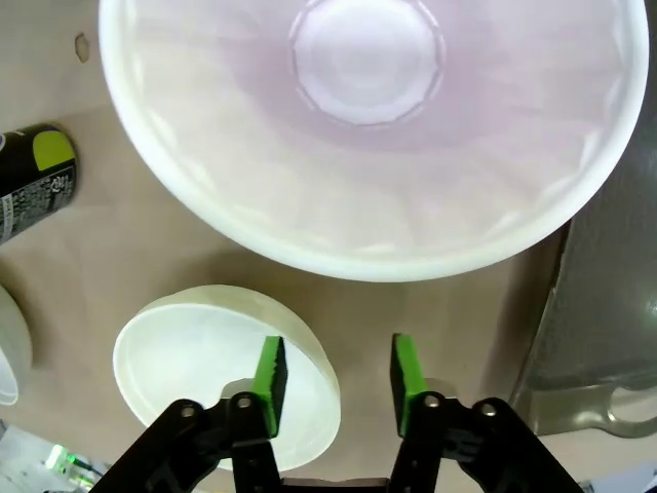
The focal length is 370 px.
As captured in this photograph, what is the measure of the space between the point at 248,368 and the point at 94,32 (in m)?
0.20

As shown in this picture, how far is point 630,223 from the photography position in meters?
0.15

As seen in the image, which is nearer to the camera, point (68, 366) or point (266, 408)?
point (266, 408)

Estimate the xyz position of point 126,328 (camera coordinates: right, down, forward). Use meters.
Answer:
(-0.086, 0.031, 0.140)

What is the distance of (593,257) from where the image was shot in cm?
16.2

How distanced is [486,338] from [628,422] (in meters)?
0.15

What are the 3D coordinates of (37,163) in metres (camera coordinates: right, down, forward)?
(-0.134, -0.041, 0.129)

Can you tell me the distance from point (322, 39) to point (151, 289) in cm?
15.4

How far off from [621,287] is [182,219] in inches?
9.61

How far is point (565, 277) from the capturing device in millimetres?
168

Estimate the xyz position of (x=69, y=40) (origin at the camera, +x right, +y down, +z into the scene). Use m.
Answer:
(-0.135, -0.111, 0.135)

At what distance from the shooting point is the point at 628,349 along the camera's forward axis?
18.6cm

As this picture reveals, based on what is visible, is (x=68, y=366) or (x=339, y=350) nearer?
(x=339, y=350)

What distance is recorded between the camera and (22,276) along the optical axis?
0.20 metres

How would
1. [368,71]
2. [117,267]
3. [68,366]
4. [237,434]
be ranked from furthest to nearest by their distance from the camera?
1. [68,366]
2. [117,267]
3. [368,71]
4. [237,434]

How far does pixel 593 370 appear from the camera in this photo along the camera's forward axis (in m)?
0.19

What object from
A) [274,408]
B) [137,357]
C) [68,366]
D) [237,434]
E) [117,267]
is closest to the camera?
[237,434]

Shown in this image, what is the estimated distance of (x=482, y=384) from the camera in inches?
7.93

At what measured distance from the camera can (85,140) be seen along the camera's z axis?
0.518 ft

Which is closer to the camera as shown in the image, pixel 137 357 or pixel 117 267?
pixel 137 357

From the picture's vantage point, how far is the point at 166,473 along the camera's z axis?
0.269 feet

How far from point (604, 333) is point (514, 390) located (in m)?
0.07

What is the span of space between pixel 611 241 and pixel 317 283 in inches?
6.26
